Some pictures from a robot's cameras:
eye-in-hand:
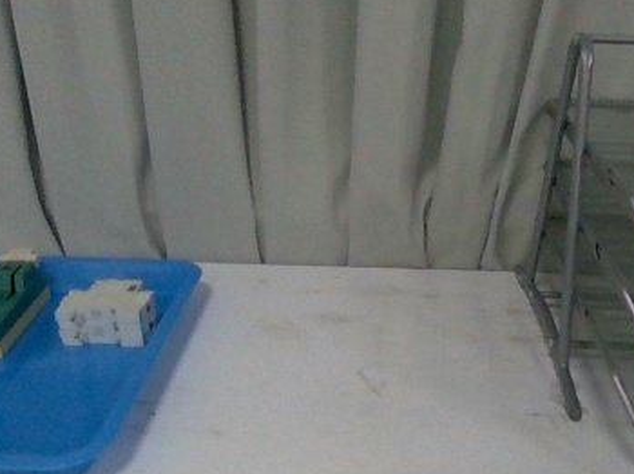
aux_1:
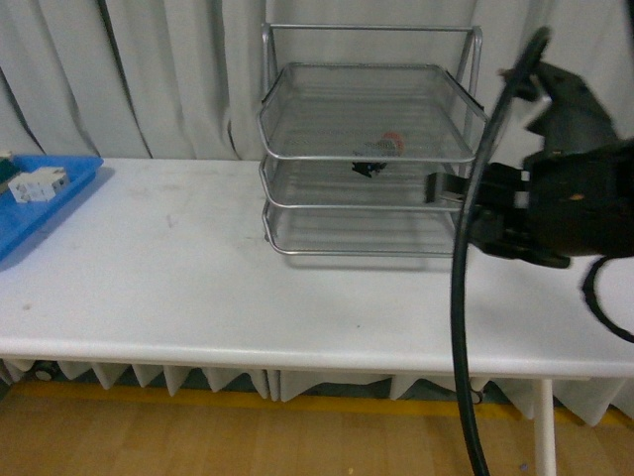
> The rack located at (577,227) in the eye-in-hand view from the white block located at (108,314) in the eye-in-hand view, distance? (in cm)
39.6 cm
